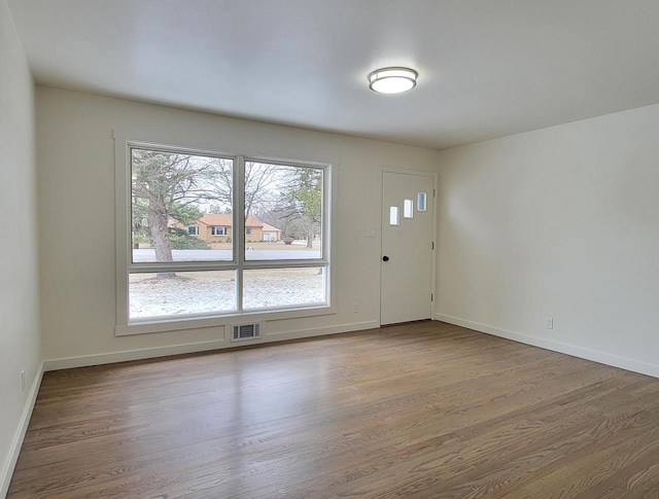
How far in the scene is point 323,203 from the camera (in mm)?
4816

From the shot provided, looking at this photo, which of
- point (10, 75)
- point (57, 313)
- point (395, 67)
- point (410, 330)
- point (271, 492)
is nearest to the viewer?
point (271, 492)

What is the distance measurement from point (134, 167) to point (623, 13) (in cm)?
395

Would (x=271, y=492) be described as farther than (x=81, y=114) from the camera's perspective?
No

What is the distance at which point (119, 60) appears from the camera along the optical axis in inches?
109

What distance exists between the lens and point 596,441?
236 centimetres

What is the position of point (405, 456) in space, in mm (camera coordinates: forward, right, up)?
(2180, 435, -1190)

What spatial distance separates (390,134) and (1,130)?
383 centimetres

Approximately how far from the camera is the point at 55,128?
3.36 meters

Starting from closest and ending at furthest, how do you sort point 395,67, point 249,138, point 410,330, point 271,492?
point 271,492, point 395,67, point 249,138, point 410,330

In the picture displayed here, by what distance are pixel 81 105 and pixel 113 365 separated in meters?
2.42

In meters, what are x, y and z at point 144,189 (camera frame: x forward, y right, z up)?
(3.80, -1.85, 0.60)

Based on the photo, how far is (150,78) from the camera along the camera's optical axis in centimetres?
309

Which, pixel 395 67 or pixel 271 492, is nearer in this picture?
pixel 271 492

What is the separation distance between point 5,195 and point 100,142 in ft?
5.59

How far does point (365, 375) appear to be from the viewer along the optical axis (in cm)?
343

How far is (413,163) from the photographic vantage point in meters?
5.44

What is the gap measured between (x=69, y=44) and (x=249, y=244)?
2.39 meters

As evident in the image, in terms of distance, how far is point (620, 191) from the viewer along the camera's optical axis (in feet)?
12.1

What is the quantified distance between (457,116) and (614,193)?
1705 millimetres

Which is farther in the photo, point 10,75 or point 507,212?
point 507,212

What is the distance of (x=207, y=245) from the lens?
4109 mm

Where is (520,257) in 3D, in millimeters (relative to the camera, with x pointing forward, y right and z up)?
(4582, 2308, -100)
